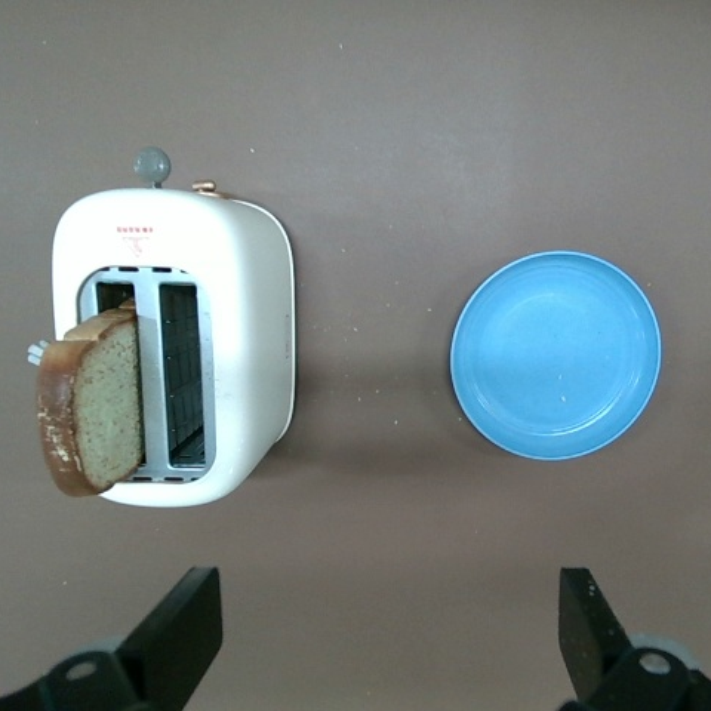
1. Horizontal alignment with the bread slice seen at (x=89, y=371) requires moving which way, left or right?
Left.
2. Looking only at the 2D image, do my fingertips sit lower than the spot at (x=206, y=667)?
No.
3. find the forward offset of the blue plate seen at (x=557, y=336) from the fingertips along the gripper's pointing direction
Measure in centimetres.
39.2 centimeters.
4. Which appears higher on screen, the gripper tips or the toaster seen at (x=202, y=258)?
The toaster seen at (x=202, y=258).
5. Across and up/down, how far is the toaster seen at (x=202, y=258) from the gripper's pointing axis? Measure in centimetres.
Left 13.9 centimeters, then up 11.1 centimeters.
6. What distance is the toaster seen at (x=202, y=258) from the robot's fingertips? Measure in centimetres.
28.6 centimeters.
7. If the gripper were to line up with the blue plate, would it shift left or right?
Right.
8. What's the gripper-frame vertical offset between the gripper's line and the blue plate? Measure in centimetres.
Up 5.2 centimeters.
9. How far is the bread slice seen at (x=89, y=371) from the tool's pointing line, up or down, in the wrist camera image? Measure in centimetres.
Up 4.2 centimeters.
